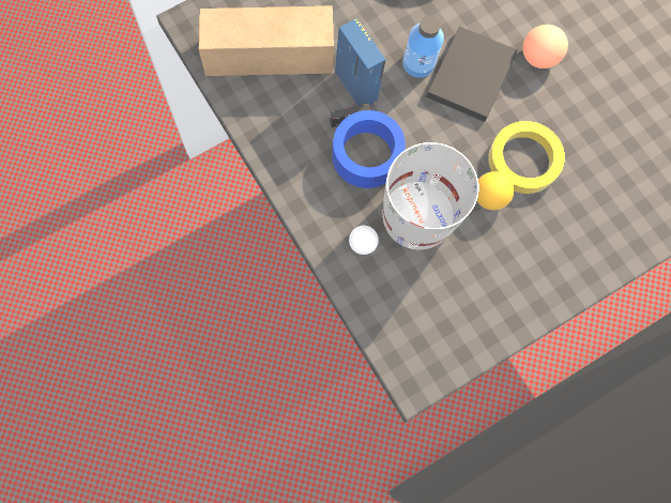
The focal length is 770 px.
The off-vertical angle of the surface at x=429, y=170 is 4°.
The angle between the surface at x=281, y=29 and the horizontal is 0°.
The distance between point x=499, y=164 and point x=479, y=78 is 146 mm.
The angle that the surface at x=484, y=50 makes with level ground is 0°.
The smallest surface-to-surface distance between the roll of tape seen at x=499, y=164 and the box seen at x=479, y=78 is 30 mm.
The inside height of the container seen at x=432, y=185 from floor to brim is 129 mm.
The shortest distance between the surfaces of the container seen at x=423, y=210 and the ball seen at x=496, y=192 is 29 mm.
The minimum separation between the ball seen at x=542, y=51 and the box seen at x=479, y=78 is 8 mm.
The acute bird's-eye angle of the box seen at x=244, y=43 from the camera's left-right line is 2°.
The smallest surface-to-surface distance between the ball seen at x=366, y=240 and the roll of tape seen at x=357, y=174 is 67 mm.
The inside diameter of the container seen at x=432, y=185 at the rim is 119 mm.
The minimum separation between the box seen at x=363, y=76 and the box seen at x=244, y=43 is 5 mm.
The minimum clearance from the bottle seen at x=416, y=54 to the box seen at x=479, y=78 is 8 mm.
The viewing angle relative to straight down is 15°.
